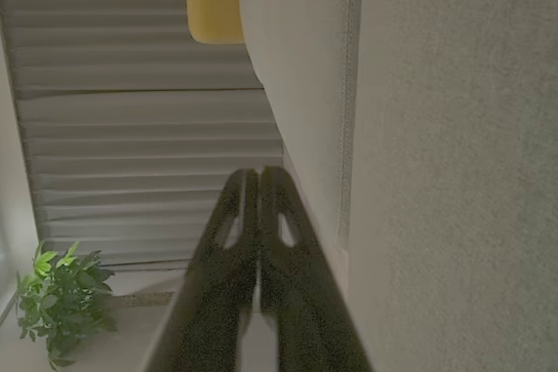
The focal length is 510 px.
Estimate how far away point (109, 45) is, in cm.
383.8
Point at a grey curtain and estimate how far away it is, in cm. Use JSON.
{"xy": [130, 71], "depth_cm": 390.8}
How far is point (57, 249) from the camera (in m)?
4.395
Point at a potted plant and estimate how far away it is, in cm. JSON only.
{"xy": [65, 301], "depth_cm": 353.4}
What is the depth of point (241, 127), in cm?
410.0
